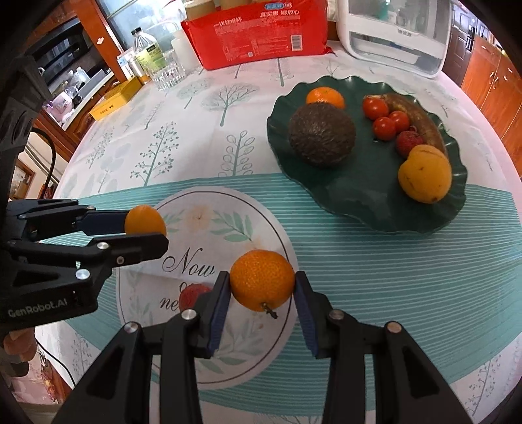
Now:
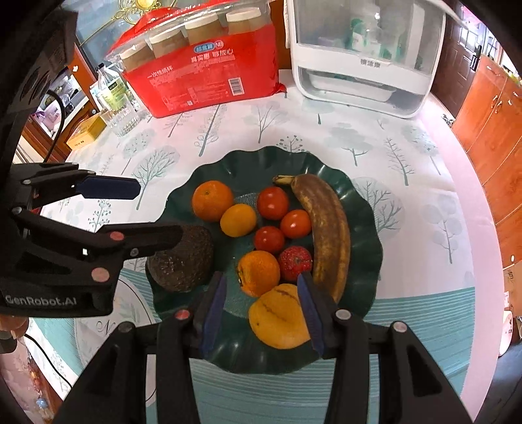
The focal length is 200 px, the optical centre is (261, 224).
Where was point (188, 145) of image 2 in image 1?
[264, 80]
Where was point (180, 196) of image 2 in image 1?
[289, 100]
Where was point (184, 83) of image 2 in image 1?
[249, 35]
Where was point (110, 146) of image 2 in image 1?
[155, 97]
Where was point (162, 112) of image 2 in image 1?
[218, 64]
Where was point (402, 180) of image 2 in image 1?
[443, 113]
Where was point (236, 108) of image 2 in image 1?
[298, 59]
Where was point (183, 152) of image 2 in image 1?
[262, 84]
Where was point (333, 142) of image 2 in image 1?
hidden
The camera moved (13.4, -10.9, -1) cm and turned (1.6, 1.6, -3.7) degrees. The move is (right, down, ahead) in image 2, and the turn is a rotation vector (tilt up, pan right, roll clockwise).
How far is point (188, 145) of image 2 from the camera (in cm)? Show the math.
In image 1: (264, 80)
Lens distortion: too large to triangulate
Estimated depth ≈ 29.7 cm
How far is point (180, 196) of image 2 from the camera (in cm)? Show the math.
In image 1: (289, 100)
Lens distortion: too large to triangulate
Estimated depth ≈ 22.5 cm
